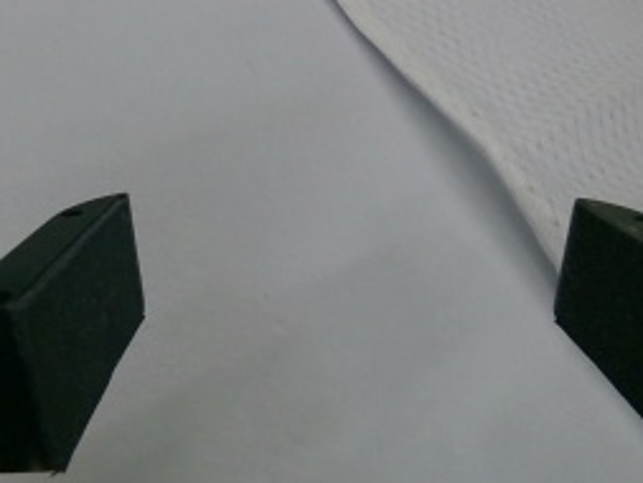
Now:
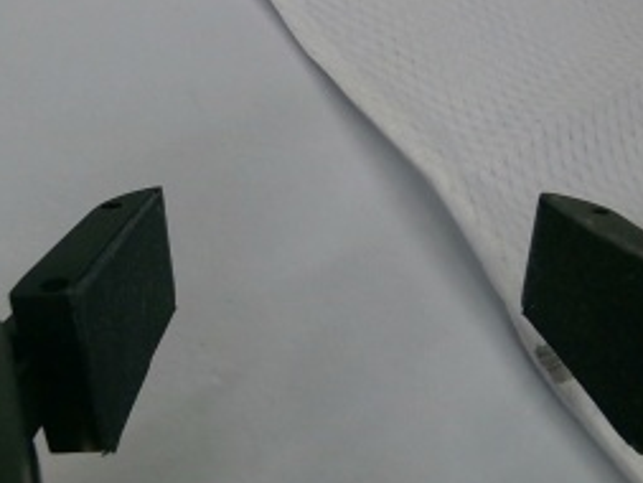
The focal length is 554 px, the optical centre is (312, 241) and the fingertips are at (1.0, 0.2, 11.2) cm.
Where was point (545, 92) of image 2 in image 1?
[584, 75]
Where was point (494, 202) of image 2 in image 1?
[542, 172]
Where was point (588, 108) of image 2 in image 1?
[627, 90]
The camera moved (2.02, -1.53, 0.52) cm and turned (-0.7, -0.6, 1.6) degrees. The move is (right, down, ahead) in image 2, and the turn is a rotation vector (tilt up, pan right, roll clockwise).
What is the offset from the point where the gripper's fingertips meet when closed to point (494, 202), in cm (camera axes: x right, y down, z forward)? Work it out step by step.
Same point in image 1: (542, 172)
Lens distortion: small
Without the rotation = (542, 172) rotated by (0.7, 0.6, -1.6) degrees = (547, 158)
Shift in x = 547 - 494 = 53 px
Pixels from centre = 547 - 312 = 235 px
Depth = (focal length * move right - pixels from centre * move ahead) / shift = (554 * 2.02 - 235 * 0.52) / 53 = (1119.08 - 122.2) / 53 = 996.88 / 53 = 18.8 cm
Right of the camera = (x - centre x) * depth / focal length = (494 - 312) * 18.8 / 554 = 6.2 cm
Down from the camera = (y - centre y) * depth / focal length = (202 - 241) * 18.8 / 554 = -1.3 cm
From the fingertips = (right, down, depth) - fingertips = (6.2, -1.3, 18.8) - (1.0, 0.2, 11.2) = (5.2, -1.5, 7.6) cm
Between the fingers? no
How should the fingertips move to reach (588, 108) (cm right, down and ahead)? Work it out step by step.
Same point in image 1: (627, 90)
Lens distortion: small
Without the rotation = (627, 90) rotated by (0.7, 0.6, -1.6) degrees = (631, 73)
Shift in x = 631 - 588 = 43 px
Pixels from centre = 631 - 312 = 319 px
Depth = (focal length * move right - pixels from centre * move ahead) / shift = (554 * 2.02 - 319 * 0.52) / 43 = (1119.08 - 165.88) / 43 = 953.2 / 43 = 22.2 cm
Right of the camera = (x - centre x) * depth / focal length = (588 - 312) * 22.2 / 554 = 11.1 cm
Down from the camera = (y - centre y) * depth / focal length = (108 - 241) * 22.2 / 554 = -5.3 cm
From the fingertips = (right, down, depth) - fingertips = (11.1, -5.3, 22.2) - (1.0, 0.2, 11.2) = (10.1, -5.5, 11.0) cm
Between the fingers? no
